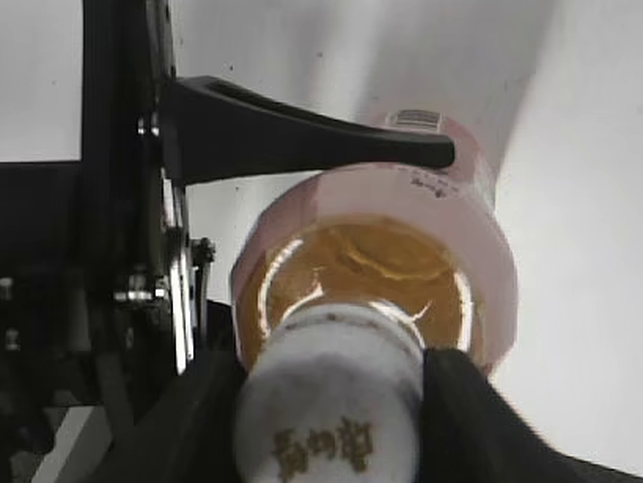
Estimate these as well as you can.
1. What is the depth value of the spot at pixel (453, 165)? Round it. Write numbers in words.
twenty-one centimetres
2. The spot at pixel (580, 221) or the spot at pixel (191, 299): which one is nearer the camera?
the spot at pixel (191, 299)
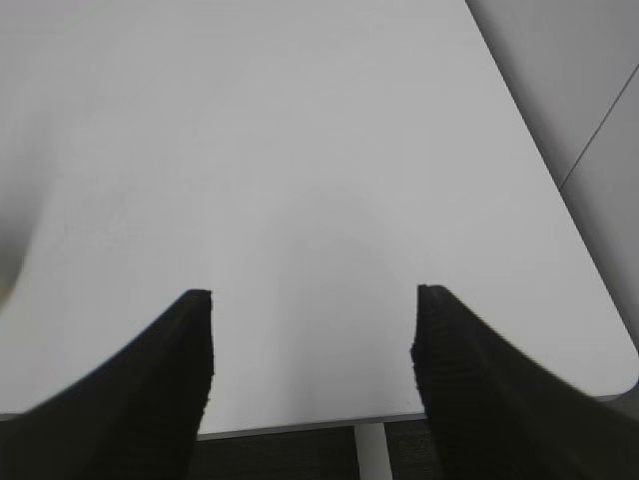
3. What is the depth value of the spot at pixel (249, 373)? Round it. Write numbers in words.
thirty-five centimetres
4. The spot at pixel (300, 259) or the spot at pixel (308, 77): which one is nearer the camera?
the spot at pixel (300, 259)
